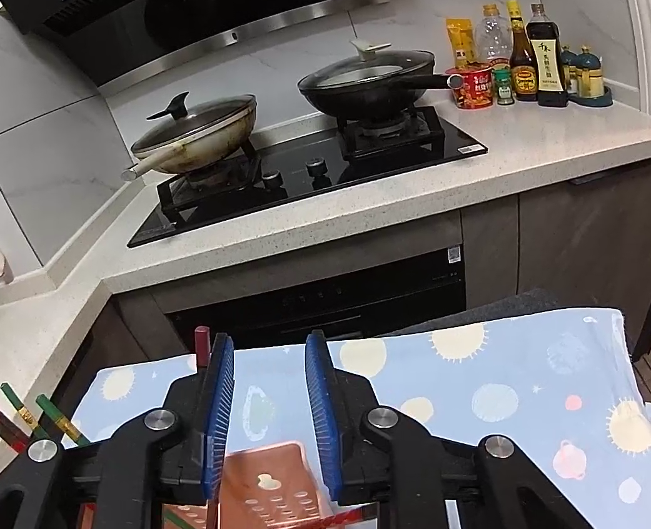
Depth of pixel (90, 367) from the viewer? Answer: 56.8 cm
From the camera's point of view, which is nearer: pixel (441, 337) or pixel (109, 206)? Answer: pixel (441, 337)
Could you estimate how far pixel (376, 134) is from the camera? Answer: 82.9 cm
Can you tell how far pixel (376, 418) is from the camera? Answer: 7.9 cm
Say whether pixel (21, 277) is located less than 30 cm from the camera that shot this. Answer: no
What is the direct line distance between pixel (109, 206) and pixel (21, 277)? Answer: 34.5 cm
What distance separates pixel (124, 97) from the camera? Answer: 100.5 cm
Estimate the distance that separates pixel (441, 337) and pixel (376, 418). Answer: 36.5 cm
